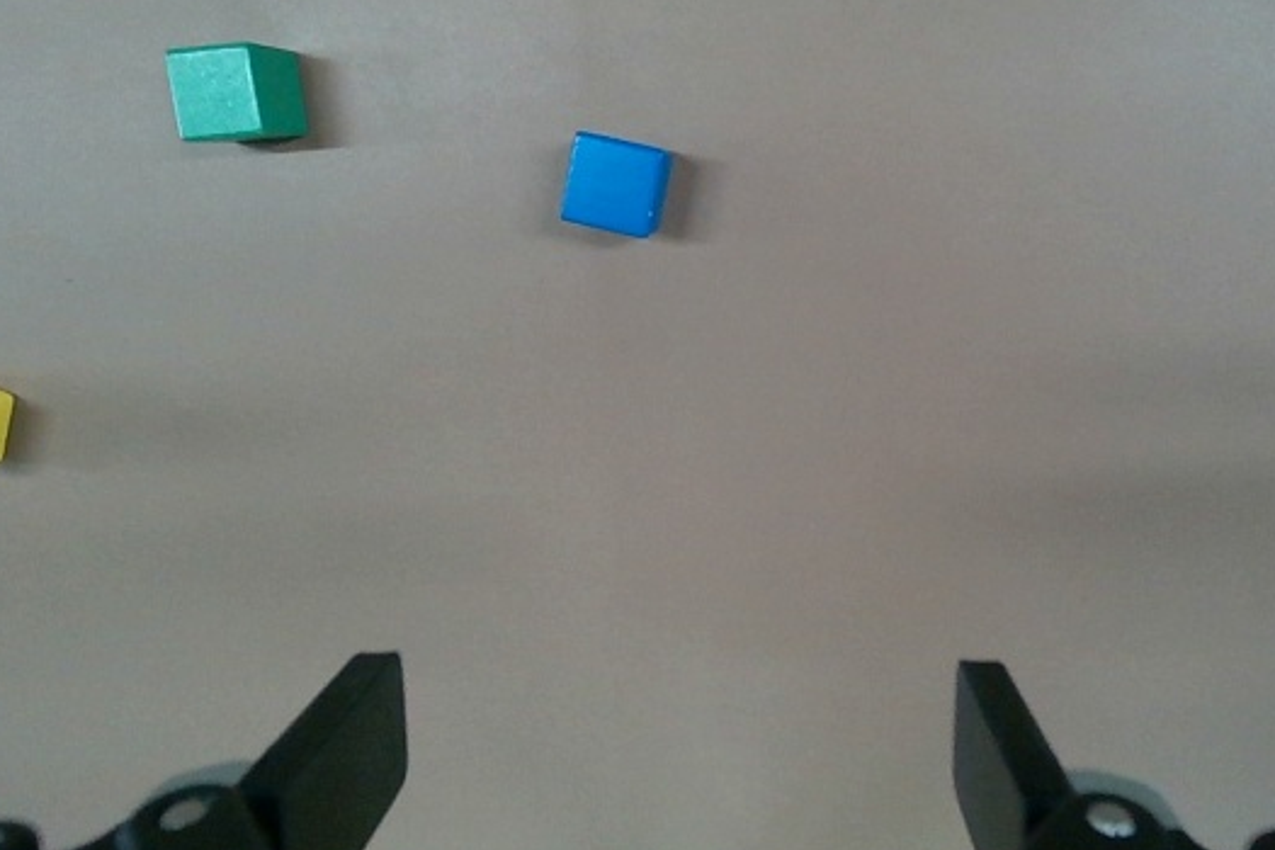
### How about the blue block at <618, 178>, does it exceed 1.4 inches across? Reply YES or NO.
YES.

